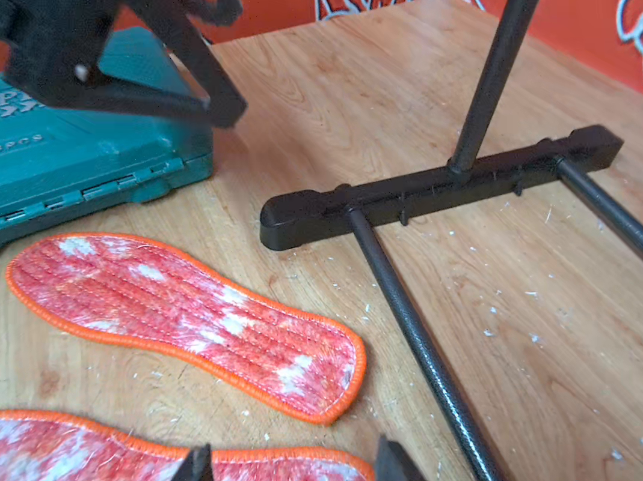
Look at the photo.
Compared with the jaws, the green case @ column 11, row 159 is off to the left.
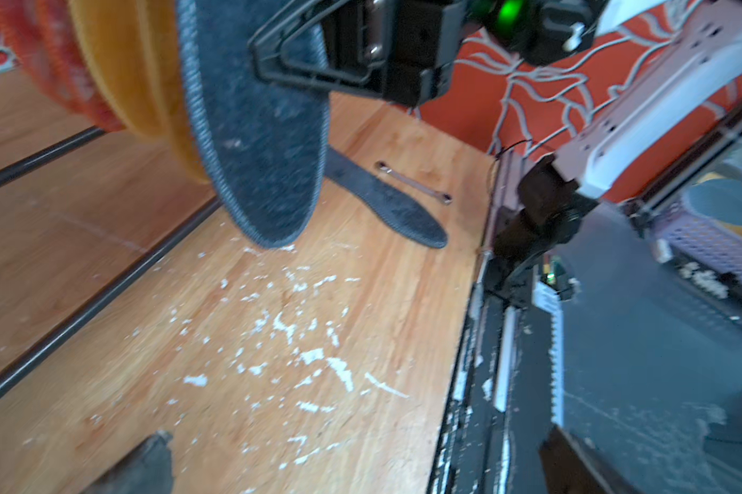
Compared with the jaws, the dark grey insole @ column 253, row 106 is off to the left.
